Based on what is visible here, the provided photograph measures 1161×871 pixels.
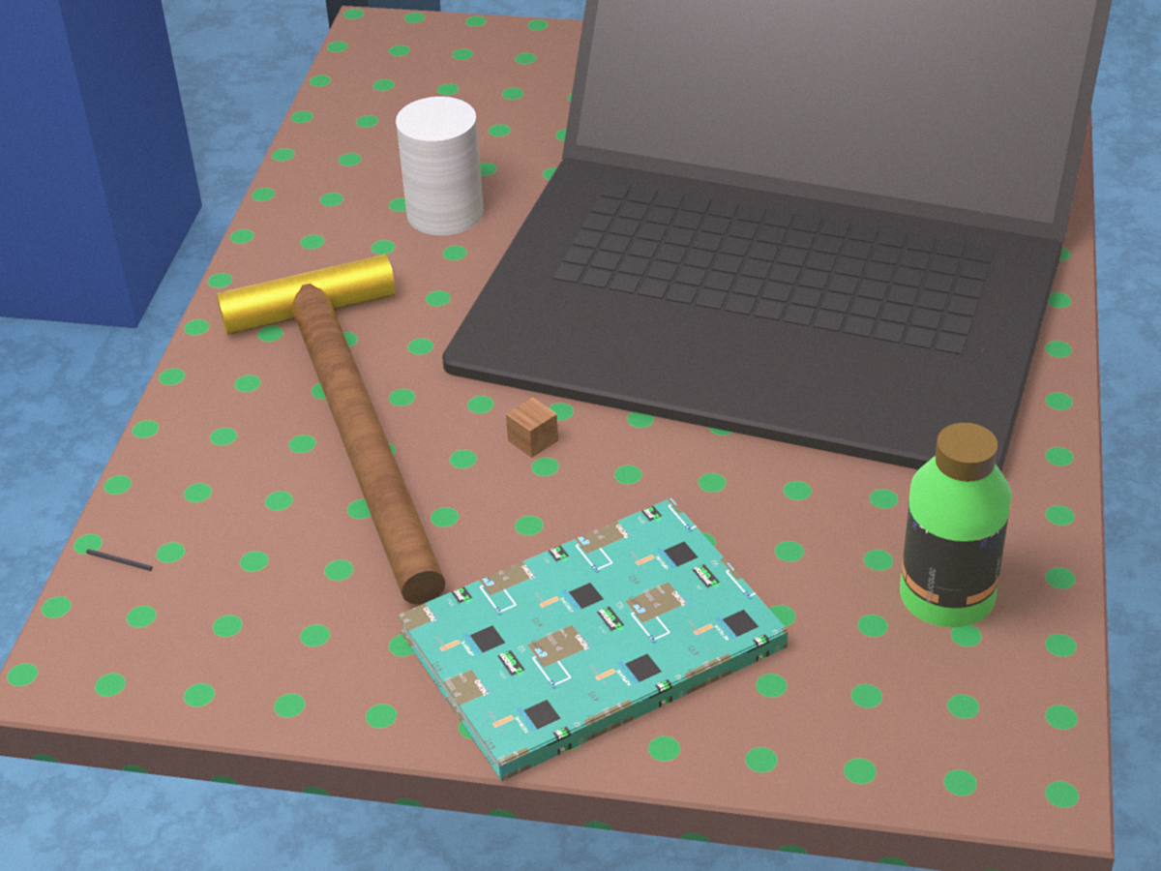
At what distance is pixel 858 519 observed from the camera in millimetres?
1106

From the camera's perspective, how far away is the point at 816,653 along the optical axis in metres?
1.03

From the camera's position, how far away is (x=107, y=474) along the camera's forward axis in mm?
1155

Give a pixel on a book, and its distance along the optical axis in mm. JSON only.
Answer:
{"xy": [589, 636], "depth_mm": 1030}

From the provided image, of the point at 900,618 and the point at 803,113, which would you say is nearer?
the point at 900,618

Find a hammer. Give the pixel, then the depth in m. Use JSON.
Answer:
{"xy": [348, 400], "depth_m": 1.159}

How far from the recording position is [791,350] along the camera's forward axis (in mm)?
1199

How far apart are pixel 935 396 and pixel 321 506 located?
1.200 feet

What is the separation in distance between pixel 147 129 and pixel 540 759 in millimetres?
1519

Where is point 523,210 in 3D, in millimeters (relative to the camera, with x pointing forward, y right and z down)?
(1338, -39, -153)

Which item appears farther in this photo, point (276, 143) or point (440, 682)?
point (276, 143)

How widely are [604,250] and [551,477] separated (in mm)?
204

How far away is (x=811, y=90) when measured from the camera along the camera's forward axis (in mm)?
1307

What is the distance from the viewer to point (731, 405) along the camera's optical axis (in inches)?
45.82

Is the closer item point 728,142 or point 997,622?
point 997,622

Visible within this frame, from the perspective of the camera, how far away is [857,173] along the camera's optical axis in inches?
51.35

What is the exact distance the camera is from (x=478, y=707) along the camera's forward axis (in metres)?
1.00

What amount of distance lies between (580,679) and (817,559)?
6.36 inches

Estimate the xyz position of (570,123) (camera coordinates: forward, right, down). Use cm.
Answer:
(135.8, -0.7, -21.6)
